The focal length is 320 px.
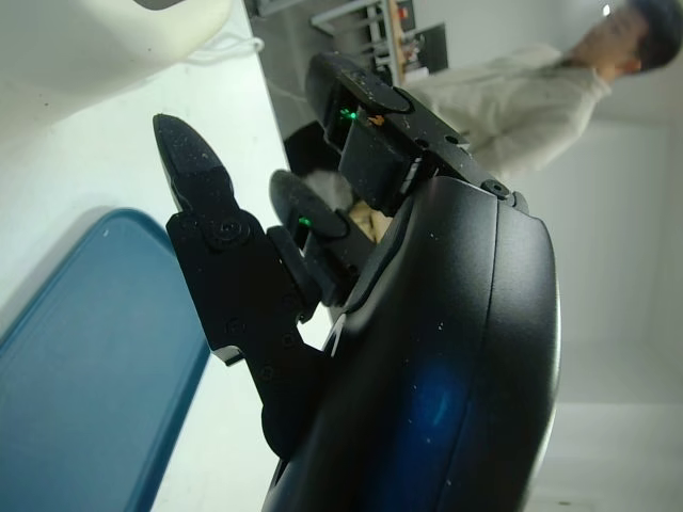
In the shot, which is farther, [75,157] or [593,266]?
[593,266]

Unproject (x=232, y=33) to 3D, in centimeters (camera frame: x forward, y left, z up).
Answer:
(43.9, 13.5, 29.9)

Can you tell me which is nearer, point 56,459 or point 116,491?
point 56,459

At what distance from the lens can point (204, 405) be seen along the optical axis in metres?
0.342

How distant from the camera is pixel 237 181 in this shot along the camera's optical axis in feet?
1.388

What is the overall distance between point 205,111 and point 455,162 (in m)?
0.376

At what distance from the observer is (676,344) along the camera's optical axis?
2.559 m

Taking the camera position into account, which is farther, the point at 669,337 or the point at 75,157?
the point at 669,337

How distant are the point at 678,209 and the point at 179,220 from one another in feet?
12.200

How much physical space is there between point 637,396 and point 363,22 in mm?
3886

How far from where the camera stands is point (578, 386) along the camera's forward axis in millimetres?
2678

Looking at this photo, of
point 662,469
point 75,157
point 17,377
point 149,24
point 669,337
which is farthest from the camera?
point 669,337

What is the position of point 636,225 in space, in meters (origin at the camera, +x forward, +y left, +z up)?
(2.601, -2.531, 0.205)

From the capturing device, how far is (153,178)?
304 millimetres

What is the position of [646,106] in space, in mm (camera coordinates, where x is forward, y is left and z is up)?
(2379, -2425, 1109)

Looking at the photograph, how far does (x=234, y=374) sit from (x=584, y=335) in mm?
3628

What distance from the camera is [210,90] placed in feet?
1.293

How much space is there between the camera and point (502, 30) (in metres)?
2.675

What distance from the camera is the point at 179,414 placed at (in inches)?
12.05

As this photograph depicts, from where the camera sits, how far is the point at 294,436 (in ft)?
0.205

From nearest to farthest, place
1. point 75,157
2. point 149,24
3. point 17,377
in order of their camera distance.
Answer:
point 149,24 < point 17,377 < point 75,157

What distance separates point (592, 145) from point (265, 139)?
3.067 meters

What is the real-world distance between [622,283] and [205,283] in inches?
146.31
